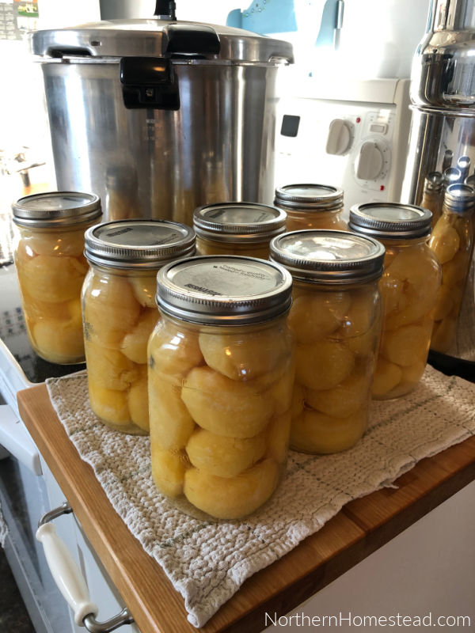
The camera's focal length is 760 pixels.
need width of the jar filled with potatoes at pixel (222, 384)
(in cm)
Around 10.2 cm
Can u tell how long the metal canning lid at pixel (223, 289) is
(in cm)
Around 9.4 cm
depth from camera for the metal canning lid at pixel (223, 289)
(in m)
Around 0.535 m
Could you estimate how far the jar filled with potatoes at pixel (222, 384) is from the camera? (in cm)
Around 52.6 cm
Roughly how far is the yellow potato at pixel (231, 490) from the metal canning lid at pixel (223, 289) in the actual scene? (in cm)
Around 14.7 cm
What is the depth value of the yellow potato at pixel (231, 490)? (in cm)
Around 55.6 cm
